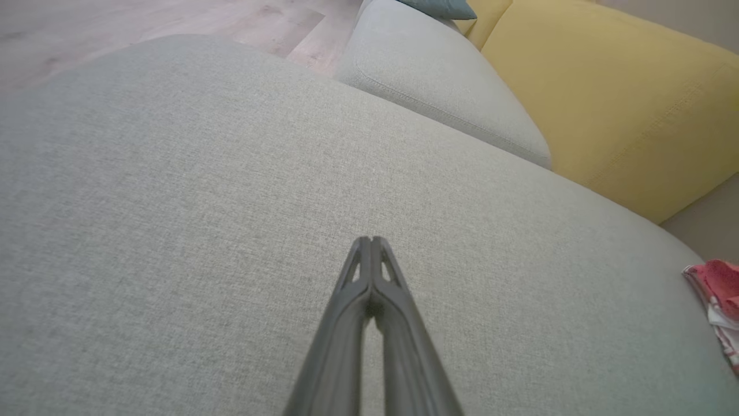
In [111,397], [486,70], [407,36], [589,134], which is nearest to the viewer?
[111,397]

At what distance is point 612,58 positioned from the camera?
671 mm

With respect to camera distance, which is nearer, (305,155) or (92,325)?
(92,325)

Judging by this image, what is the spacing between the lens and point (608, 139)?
61.9cm

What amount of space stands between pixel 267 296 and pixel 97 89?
23.7 centimetres

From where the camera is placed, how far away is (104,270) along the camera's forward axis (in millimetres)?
142

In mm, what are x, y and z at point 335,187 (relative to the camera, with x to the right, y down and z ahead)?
(-28, -27, 236)

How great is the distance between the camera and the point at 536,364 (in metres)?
0.200

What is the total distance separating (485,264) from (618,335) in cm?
14.4

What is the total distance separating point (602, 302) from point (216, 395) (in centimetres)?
32.8

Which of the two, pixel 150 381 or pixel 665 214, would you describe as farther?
pixel 665 214

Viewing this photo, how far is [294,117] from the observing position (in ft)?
0.939

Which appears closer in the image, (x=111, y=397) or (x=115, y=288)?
(x=111, y=397)

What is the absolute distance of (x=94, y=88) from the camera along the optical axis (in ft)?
0.744

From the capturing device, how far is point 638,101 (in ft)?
1.889

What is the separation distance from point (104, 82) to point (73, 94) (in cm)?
2.9

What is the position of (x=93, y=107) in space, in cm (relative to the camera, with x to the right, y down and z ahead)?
(-21.7, -8.9, 21.0)

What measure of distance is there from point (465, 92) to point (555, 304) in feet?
1.851

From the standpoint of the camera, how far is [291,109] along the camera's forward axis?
0.964ft

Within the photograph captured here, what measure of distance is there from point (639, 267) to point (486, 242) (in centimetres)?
25.3

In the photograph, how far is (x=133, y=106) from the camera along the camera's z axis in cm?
22.2

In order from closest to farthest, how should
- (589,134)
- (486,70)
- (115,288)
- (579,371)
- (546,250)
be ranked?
(115,288)
(579,371)
(546,250)
(589,134)
(486,70)

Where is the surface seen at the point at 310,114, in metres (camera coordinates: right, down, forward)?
(-0.063, -0.113, 0.300)
